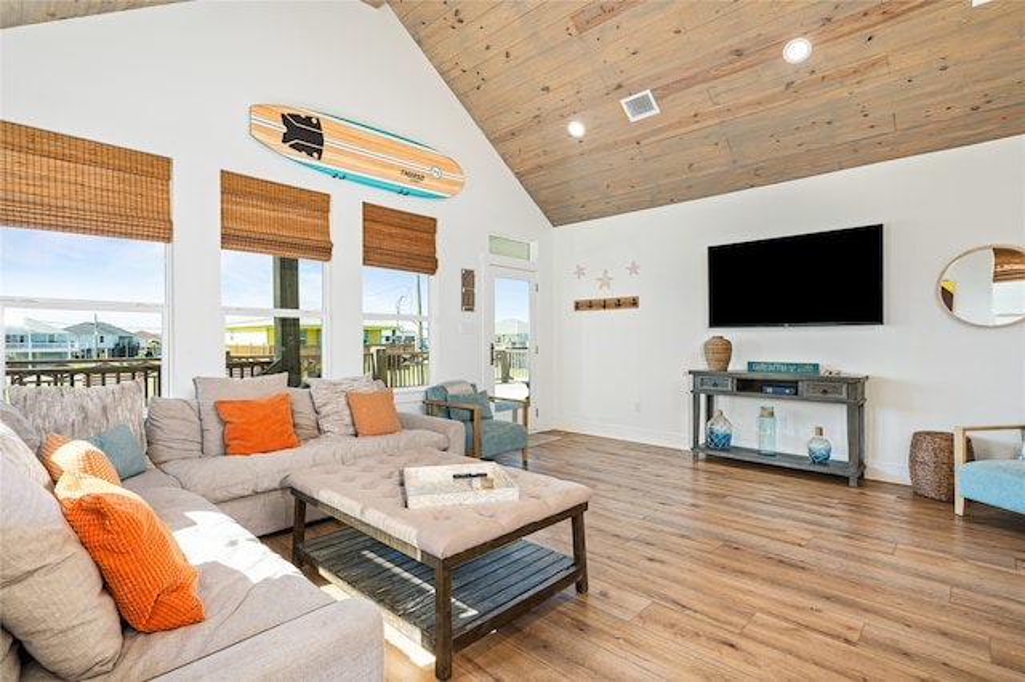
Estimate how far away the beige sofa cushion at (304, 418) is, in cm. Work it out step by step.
Edges: (299, 388), (308, 441)
True span ≈ 39.0 cm
Span in pixels = √((308 − 299)² + (441 − 388)²) = 54 px
Focal length ≈ 510 px
Distance from the camera = focal length × true span / span in pixels = 510 × 39.0 / 54 = 368.3 cm
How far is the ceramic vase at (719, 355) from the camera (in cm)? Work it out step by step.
Edges: (717, 335), (717, 371)
True span ≈ 34.0 cm
Span in pixels = 371 − 335 = 36 px
Distance from the camera = focal length × true span / span in pixels = 510 × 34.0 / 36 = 481.7 cm
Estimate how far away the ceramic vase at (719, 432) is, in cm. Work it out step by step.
Edges: (718, 409), (718, 449)
True span ≈ 37.5 cm
Span in pixels = 449 − 409 = 40 px
Distance from the camera = focal length × true span / span in pixels = 510 × 37.5 / 40 = 478.1 cm
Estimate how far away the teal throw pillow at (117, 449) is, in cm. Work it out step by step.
Edges: (105, 429), (136, 475)
True span ≈ 28.1 cm
Span in pixels = √((136 − 105)² + (475 − 429)²) = 55 px
Distance from the camera = focal length × true span / span in pixels = 510 × 28.1 / 55 = 260.6 cm
